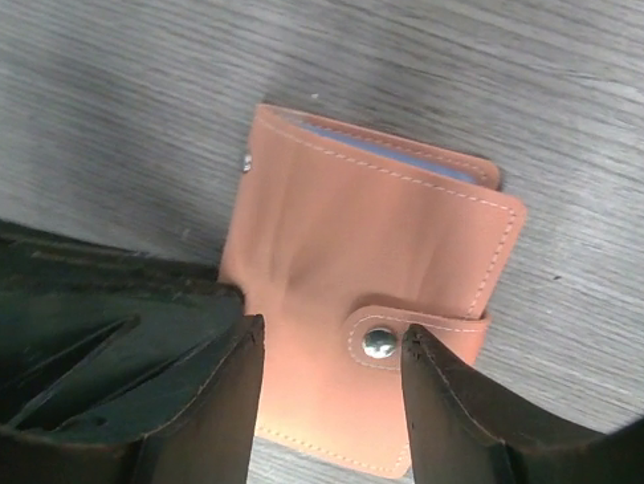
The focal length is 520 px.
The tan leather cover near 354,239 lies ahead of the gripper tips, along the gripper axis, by 1.8 cm.
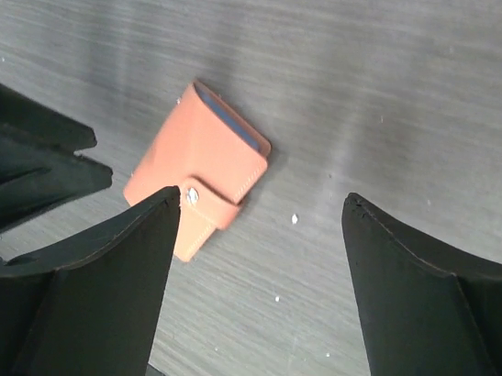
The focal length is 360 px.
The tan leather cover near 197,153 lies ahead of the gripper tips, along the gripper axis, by 7.0 cm.
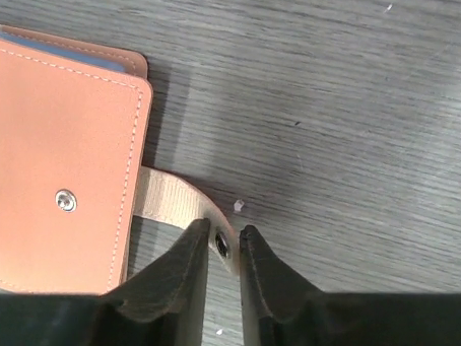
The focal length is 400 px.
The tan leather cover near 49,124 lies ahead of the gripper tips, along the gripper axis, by 2.6 cm.
